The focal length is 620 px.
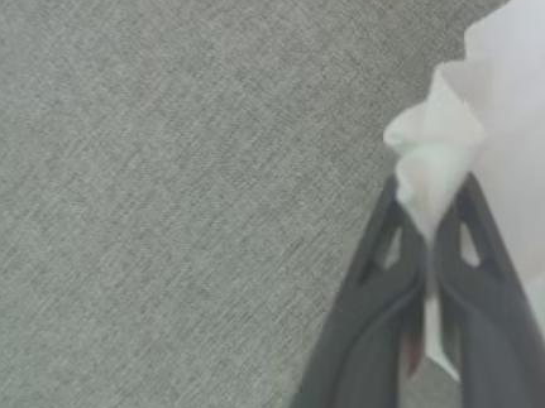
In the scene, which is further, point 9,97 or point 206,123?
point 9,97

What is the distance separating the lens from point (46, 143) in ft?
0.687

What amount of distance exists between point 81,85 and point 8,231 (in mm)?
50

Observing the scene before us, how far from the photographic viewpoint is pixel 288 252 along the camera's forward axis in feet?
0.580

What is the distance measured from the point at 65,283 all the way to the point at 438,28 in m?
0.132

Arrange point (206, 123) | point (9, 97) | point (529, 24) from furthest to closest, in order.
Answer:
1. point (9, 97)
2. point (206, 123)
3. point (529, 24)

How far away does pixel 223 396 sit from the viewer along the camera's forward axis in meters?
0.187

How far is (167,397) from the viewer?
194mm

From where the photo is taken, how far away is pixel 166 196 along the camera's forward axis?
192 mm

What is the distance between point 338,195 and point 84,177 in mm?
78

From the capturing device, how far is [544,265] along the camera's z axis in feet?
0.478

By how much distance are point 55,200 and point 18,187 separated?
1.4 centimetres

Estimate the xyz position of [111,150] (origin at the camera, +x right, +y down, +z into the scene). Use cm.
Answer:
(-4.5, -1.6, 19.9)

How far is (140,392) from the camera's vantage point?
197 millimetres

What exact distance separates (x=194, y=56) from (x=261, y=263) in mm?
62

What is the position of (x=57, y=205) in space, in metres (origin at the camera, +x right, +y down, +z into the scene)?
(-0.061, 0.000, 0.208)

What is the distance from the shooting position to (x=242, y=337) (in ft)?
0.603

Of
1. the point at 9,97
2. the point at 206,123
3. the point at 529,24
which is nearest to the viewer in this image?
the point at 529,24

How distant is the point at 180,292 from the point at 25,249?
0.172 feet

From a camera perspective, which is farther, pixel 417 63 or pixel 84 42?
pixel 84 42

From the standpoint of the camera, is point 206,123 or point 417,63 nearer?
point 417,63

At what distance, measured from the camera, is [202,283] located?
0.188 m

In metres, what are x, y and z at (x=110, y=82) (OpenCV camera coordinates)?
(-0.046, -0.036, 0.199)
